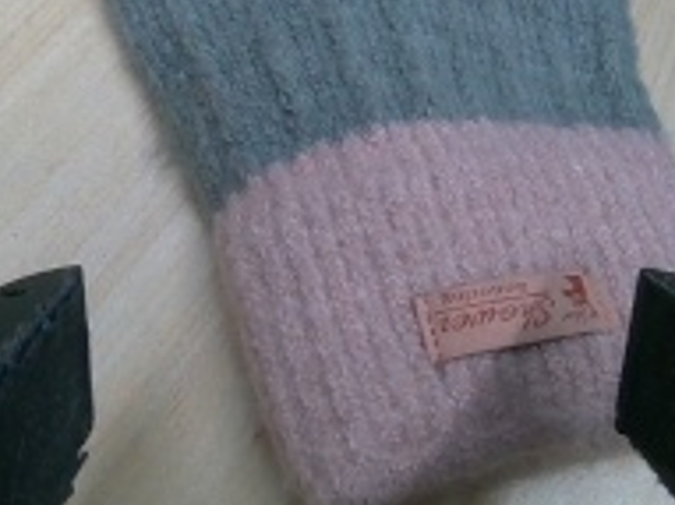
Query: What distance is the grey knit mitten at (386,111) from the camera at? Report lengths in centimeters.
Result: About 12.9 cm
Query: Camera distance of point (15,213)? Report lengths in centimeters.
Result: About 12.4 cm
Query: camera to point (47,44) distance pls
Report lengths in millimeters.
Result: About 139 mm
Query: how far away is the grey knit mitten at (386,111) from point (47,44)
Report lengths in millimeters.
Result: About 65 mm
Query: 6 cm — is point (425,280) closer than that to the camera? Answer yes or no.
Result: No
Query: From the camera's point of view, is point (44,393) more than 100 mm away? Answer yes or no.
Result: No
